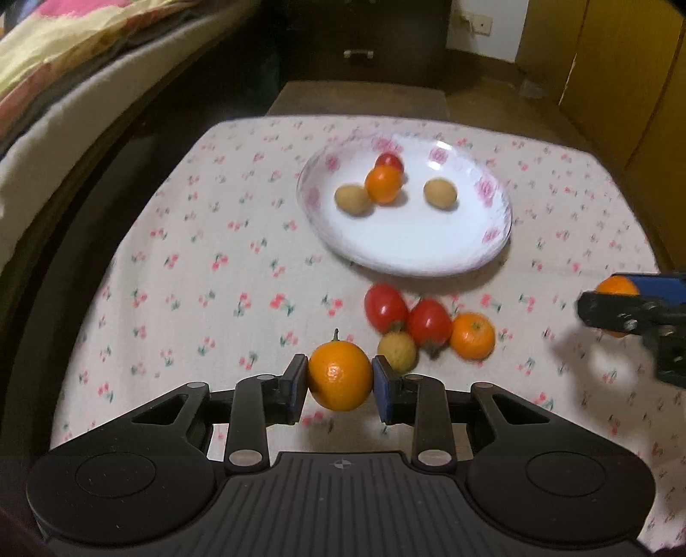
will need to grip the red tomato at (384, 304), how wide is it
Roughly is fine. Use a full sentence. To grasp the red tomato at (384, 304), the gripper must open about 26 millimetres.
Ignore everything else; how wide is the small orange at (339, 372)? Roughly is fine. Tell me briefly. The width of the small orange at (339, 372) is 33 millimetres.
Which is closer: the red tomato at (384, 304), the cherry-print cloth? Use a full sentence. Looking at the red tomato at (384, 304) and the cherry-print cloth, what sits nearer the lens is the red tomato.
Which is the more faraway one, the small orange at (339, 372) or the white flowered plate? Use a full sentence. Comparing the small orange at (339, 372) with the white flowered plate, the object at greater depth is the white flowered plate.
